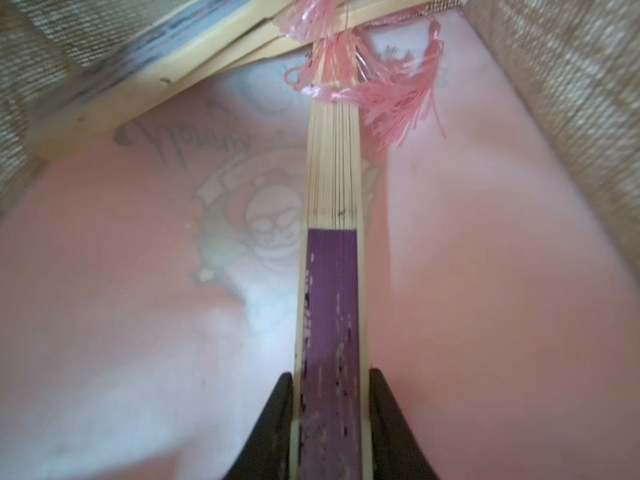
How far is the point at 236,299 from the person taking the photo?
133 millimetres

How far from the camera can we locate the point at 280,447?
2.83 inches

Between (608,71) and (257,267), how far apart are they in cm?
14.4

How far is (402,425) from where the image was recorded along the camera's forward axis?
2.84 inches

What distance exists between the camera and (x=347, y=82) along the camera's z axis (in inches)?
4.82

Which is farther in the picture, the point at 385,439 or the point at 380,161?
the point at 380,161

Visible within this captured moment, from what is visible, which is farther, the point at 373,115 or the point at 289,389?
the point at 373,115

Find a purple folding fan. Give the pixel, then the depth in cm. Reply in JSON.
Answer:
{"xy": [331, 290], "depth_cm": 9.8}

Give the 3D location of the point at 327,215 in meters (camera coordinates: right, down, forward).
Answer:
(0.003, -0.010, 0.109)

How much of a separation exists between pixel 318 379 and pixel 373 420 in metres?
0.020

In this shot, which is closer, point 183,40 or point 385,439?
point 385,439

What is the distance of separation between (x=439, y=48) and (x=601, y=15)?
7.0cm

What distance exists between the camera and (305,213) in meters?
0.110

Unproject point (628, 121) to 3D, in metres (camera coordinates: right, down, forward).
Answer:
(0.090, -0.032, 0.076)

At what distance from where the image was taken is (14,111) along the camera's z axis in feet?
0.424

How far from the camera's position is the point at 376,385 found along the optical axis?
8.7cm

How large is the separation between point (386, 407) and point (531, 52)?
0.440 feet

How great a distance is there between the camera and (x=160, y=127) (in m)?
0.149
